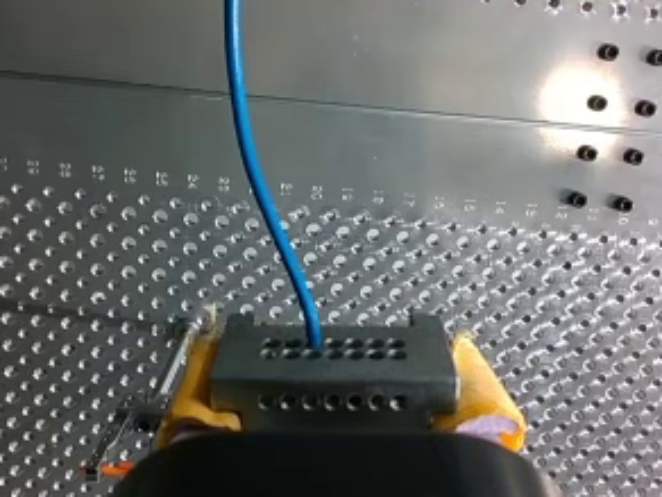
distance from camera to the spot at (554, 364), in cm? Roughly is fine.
48 cm
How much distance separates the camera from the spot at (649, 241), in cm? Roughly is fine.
45 cm
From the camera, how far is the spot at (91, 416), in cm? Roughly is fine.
48 cm
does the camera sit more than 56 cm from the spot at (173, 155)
no
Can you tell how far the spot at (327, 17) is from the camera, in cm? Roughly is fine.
41 cm
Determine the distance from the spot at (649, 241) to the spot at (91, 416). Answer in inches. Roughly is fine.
16 in
